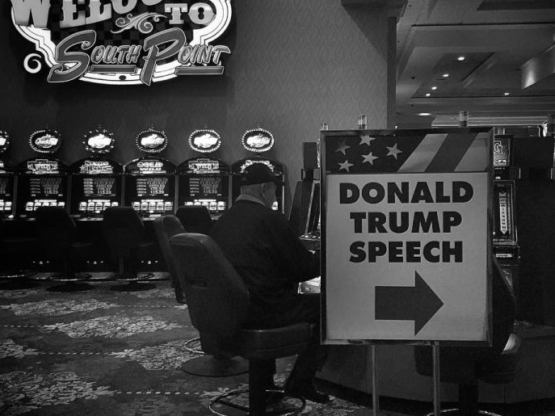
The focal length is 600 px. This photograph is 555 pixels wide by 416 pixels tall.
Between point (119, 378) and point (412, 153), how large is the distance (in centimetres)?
254

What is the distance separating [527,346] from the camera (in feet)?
9.14

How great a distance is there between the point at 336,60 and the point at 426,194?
19.2 ft

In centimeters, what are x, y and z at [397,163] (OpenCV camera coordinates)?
(30, -11, 150)

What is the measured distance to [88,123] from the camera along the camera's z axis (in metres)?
7.58

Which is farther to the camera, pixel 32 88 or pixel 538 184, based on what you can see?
pixel 32 88

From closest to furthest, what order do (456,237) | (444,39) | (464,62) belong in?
(456,237) → (444,39) → (464,62)

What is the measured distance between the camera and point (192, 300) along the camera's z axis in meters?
2.56

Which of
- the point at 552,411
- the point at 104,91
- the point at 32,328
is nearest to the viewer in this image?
the point at 552,411

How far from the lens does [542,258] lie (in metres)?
2.87

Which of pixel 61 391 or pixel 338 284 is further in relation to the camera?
pixel 61 391

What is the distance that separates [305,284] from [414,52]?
27.4ft

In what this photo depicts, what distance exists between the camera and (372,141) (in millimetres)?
1516

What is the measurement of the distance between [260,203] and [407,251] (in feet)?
4.26

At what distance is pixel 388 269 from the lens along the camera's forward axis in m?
1.48

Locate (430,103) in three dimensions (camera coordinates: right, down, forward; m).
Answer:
(4.29, -2.91, 16.60)

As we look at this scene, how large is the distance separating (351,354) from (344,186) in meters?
1.67

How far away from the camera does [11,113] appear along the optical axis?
766 cm

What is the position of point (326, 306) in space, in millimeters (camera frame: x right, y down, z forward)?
(124, 247, 1503)

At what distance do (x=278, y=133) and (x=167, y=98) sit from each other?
1.42 metres

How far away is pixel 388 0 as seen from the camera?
6.72 m

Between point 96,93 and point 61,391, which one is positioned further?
point 96,93

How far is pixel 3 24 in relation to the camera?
25.1 feet
